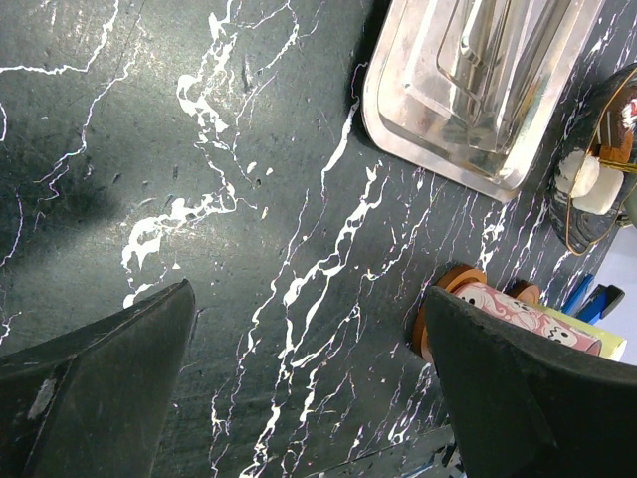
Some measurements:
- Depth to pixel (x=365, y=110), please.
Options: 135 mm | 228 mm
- 228 mm
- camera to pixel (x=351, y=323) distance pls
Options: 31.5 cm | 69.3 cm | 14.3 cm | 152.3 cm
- 31.5 cm
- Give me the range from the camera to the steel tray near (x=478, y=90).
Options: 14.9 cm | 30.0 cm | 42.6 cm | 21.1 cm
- 30.0 cm
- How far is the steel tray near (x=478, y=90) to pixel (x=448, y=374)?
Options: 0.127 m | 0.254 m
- 0.254 m
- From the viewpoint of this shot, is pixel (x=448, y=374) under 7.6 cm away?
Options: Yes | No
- No
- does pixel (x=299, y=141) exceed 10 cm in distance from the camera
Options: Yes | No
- Yes
